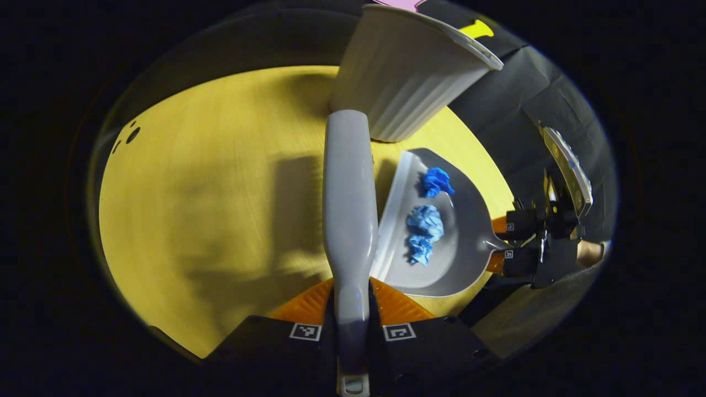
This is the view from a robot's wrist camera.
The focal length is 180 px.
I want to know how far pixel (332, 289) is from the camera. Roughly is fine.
10 centimetres
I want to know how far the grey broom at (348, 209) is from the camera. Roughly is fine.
9 centimetres
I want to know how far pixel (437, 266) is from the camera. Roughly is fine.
21 centimetres
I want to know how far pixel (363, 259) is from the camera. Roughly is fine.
9 centimetres
